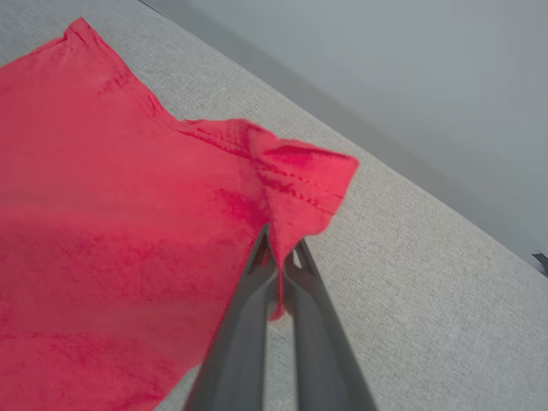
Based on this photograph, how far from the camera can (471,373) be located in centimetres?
23.6

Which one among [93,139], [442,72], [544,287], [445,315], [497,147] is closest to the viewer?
[93,139]

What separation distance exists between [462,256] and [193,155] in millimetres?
267

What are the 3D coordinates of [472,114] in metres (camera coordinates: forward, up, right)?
(0.374, 0.122, 0.266)

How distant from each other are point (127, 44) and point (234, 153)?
0.148 meters

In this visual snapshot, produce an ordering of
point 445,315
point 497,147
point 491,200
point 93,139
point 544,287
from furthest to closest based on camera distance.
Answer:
point 491,200 > point 497,147 > point 544,287 > point 445,315 > point 93,139

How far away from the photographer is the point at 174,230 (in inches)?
8.20

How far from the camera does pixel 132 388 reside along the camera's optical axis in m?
0.175

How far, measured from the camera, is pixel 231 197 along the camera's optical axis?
227mm

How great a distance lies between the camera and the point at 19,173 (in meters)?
0.197

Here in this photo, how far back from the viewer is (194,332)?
190 mm

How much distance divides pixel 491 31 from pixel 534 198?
0.276m

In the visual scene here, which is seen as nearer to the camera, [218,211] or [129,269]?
[129,269]

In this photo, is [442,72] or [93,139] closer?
[93,139]

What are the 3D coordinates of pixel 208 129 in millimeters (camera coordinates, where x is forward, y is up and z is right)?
(243, 66, -57)

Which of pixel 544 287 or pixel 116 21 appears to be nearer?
pixel 116 21

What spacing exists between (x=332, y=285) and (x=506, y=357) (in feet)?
0.586

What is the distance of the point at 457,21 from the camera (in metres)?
0.298

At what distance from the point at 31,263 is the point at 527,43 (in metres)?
0.477

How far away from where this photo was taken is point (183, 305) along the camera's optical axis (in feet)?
0.636

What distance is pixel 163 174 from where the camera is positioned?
22.3cm

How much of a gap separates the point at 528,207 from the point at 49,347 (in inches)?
24.20

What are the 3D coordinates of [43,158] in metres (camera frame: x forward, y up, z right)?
(0.205, 0.036, -0.174)
